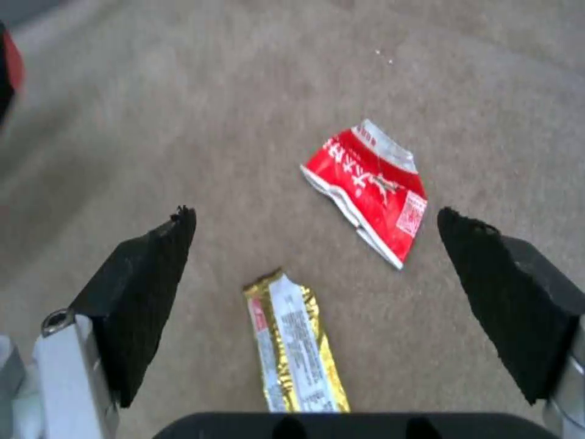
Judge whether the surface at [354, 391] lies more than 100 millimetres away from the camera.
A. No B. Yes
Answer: B
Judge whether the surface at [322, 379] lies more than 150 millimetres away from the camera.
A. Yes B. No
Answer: A
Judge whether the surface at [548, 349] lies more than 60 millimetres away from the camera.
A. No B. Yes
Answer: B
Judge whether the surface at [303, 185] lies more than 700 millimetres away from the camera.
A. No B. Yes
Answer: A
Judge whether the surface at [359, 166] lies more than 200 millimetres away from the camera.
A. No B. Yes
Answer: B
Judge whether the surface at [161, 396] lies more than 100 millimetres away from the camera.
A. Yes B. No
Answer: A
